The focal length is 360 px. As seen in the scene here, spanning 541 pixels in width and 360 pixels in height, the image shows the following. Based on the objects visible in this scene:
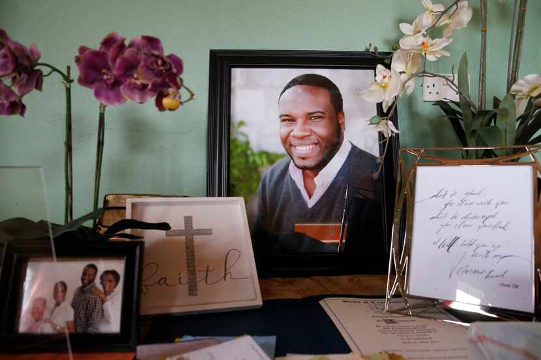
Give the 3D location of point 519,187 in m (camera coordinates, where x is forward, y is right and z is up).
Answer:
(0.65, 0.45, -0.01)

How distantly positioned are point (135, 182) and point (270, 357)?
2.14ft

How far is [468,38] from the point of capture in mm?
1093

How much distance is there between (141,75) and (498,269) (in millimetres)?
696

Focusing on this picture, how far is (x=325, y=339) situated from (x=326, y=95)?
644 mm

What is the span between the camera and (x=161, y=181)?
101 centimetres

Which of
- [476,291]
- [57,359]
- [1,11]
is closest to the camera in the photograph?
[57,359]

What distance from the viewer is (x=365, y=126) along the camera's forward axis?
101cm

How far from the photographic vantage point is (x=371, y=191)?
99 cm

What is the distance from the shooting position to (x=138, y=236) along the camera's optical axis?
700 mm

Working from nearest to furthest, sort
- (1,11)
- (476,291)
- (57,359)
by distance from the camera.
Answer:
(57,359) < (476,291) < (1,11)

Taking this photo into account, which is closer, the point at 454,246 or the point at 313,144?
the point at 454,246

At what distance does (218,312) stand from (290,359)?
0.71 feet

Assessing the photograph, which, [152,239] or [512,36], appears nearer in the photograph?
[152,239]

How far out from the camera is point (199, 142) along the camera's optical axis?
3.34 feet

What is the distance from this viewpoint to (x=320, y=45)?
1048 mm

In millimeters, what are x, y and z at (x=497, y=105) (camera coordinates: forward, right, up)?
(880, 555, 182)

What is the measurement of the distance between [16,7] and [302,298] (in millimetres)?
1074

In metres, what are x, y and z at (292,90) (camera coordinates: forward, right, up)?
(1.00, 0.06, 0.25)

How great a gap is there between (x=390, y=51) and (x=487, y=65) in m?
0.32

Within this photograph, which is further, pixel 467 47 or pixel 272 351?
pixel 467 47

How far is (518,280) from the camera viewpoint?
620mm

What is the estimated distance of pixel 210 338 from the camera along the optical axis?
592 millimetres
